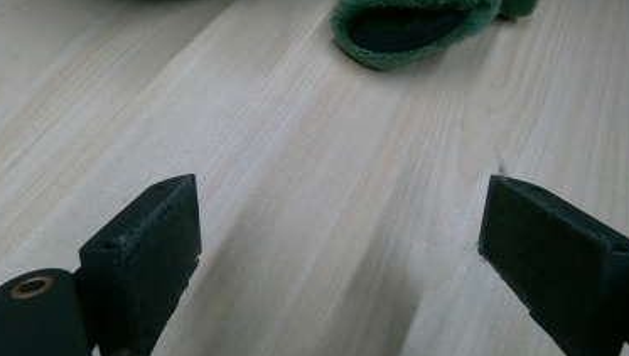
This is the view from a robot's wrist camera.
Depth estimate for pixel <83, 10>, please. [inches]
5.8 inches
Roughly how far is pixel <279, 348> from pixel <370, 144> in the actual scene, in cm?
7.9 centimeters
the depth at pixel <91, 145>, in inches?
4.9 inches
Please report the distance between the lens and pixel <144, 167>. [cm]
12.5 centimeters
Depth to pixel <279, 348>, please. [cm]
10.9 centimeters
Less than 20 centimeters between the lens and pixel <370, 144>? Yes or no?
yes
